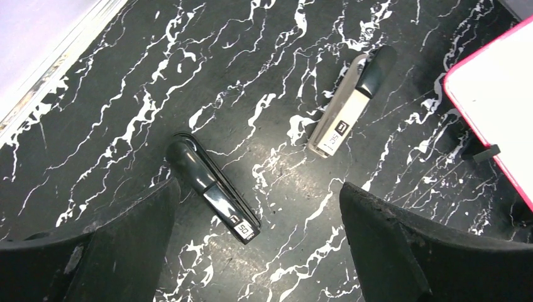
tcp to the stapler at pixel 365,75 along the approach axis, how far
Use inches. A rough figure will do. Don't use digits. Seven inches.
Tell me the sideways offset of the stapler at pixel 365,75 relative to the end effector. Use inches. A rough figure will do. Don't use digits. Five inches right.
